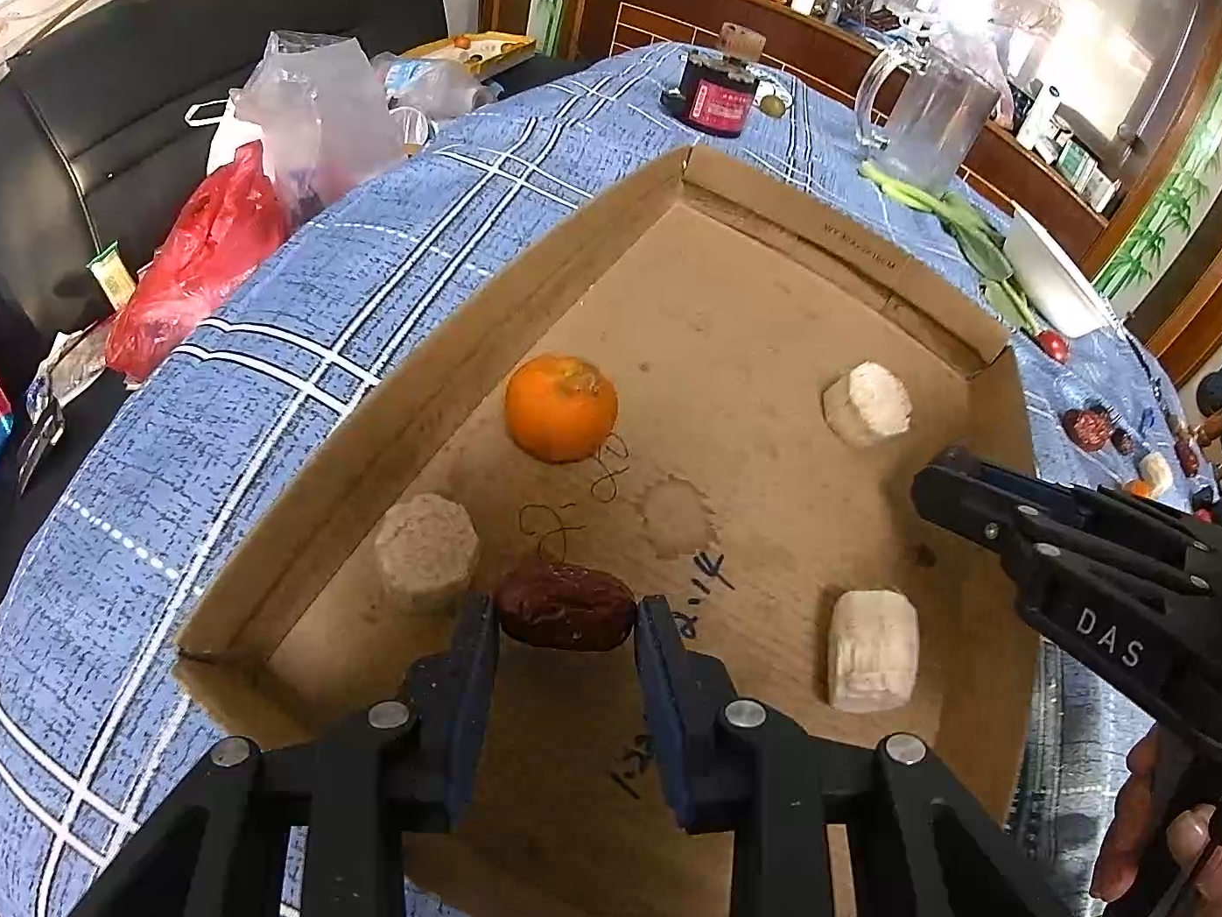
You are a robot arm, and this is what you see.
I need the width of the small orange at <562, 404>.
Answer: 3.2cm
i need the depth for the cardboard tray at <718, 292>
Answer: 22.4cm
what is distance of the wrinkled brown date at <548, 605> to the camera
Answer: 11.4cm
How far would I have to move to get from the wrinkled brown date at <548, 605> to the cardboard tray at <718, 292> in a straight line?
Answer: 17.0cm
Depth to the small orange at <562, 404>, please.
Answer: 14.6cm
